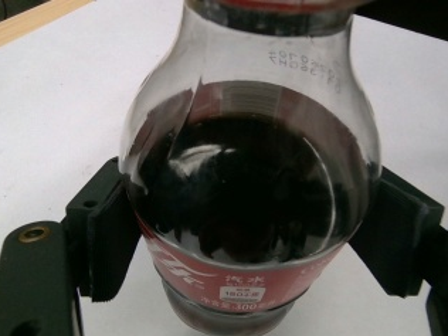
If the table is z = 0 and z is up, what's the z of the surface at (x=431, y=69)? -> 0.0 centimetres
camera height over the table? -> 19.4 centimetres
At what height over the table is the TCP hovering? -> 10.1 centimetres
